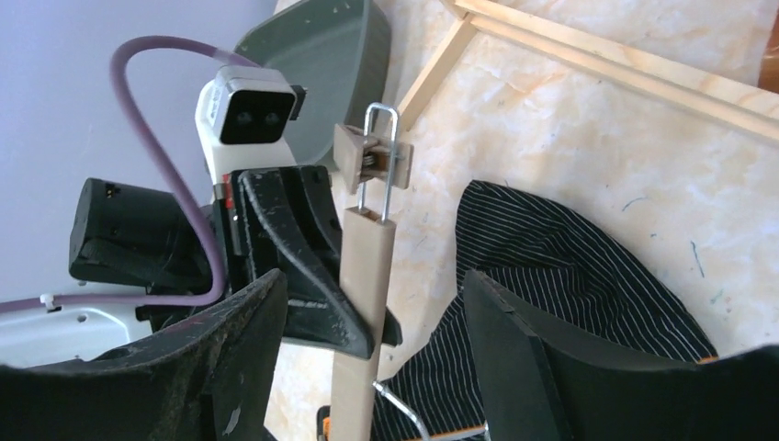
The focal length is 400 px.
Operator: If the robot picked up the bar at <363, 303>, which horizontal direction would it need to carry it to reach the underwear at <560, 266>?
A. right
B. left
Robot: A
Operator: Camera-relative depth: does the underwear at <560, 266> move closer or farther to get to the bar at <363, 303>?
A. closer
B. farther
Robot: A
